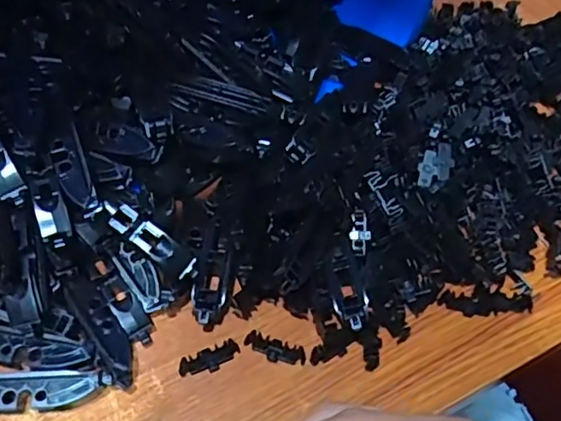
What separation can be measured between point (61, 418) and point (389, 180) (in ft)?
0.80

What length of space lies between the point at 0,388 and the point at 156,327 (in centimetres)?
8.9

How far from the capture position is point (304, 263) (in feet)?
1.13

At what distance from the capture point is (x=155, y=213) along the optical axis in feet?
1.20

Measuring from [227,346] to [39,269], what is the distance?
114 mm

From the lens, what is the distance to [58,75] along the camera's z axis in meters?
0.36

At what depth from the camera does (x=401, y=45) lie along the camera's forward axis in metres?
0.49

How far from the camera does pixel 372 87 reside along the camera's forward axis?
44.3 centimetres

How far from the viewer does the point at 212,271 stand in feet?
1.19

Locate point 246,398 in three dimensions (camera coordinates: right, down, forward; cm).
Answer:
(-1.9, 10.4, 32.5)

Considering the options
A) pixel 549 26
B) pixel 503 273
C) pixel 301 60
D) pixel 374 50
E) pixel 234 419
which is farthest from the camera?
pixel 549 26

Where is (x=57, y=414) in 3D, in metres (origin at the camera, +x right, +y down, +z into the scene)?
(-0.119, 0.109, 0.309)

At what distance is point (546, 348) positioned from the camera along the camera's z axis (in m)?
0.36

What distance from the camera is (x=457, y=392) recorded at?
0.34 metres

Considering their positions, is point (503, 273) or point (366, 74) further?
point (366, 74)

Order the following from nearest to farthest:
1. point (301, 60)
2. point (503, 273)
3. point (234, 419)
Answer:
point (234, 419) → point (503, 273) → point (301, 60)

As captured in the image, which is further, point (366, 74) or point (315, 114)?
point (366, 74)

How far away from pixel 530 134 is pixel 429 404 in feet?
0.72

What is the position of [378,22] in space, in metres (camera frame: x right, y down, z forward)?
(0.080, -0.155, 0.492)

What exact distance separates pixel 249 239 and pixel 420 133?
14.7cm

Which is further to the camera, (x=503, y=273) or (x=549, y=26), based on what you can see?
(x=549, y=26)

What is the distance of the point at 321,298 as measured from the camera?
1.146 feet

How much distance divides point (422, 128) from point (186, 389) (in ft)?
0.77
